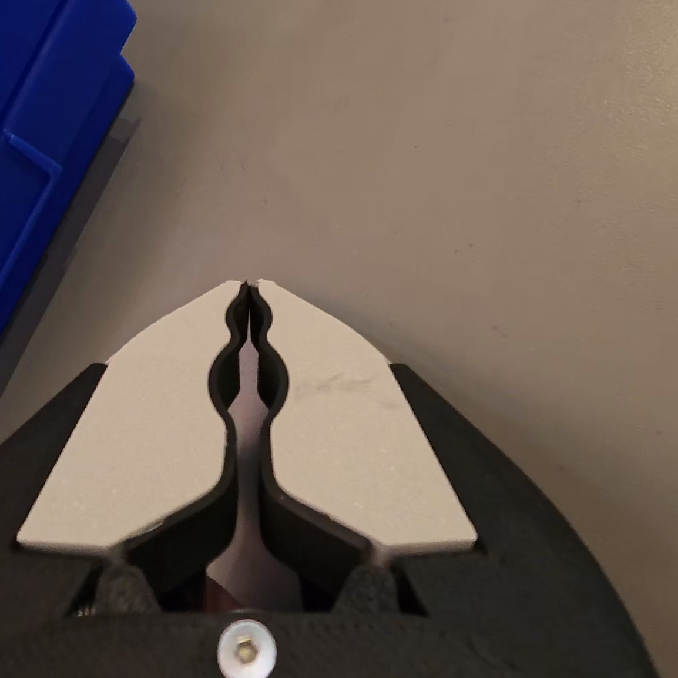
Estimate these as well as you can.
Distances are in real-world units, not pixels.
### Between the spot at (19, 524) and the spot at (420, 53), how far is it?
Approx. 16.8 cm

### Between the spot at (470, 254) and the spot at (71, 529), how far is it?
Approx. 12.0 cm

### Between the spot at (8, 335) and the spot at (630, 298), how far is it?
Approx. 21.3 cm

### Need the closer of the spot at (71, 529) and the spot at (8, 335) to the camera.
The spot at (71, 529)

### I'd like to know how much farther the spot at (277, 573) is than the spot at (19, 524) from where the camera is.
Approx. 7.7 cm

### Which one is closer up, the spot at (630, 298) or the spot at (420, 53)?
The spot at (630, 298)

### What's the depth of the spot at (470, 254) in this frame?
Approx. 14.2 cm

